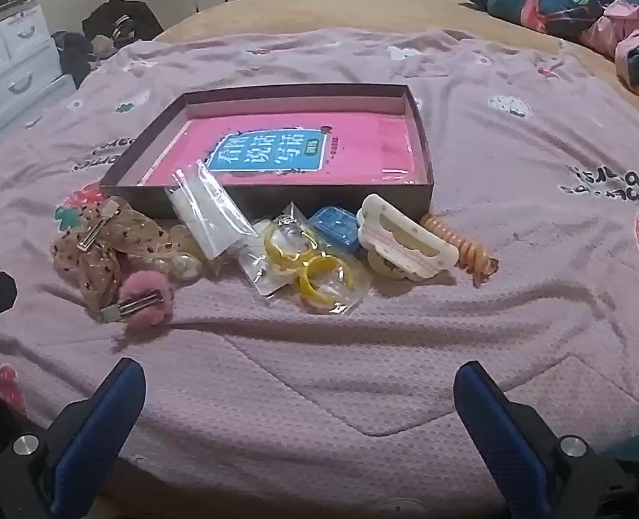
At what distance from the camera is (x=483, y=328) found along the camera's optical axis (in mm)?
222

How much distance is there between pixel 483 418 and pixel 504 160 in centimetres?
34.1

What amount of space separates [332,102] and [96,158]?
325 mm

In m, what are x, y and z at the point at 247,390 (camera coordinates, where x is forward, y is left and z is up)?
(0.216, 0.042, -0.079)

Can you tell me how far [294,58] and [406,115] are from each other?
10.67 inches

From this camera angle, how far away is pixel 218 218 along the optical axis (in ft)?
0.910

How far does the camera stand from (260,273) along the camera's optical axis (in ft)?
0.903

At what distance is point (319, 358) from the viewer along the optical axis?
0.226m

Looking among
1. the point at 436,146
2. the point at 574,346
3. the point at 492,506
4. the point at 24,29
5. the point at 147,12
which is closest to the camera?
the point at 492,506

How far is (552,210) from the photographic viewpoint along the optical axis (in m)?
0.301

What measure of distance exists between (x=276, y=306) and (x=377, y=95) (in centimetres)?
32.4

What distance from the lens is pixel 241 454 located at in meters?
0.193

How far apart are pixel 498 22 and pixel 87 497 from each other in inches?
54.13

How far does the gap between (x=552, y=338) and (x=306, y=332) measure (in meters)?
0.165

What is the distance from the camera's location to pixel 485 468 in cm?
18.0

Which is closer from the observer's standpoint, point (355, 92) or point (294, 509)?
point (294, 509)

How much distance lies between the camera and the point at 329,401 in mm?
209

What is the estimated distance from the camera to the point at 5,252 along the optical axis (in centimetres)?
31.6

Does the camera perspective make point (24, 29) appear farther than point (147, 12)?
No

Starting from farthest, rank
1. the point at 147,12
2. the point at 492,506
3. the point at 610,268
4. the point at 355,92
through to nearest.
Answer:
1. the point at 147,12
2. the point at 355,92
3. the point at 610,268
4. the point at 492,506

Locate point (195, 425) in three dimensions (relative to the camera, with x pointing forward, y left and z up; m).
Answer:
(0.201, 0.072, -0.098)

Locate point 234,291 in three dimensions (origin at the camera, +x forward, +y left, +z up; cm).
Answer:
(26.8, 6.1, -2.3)
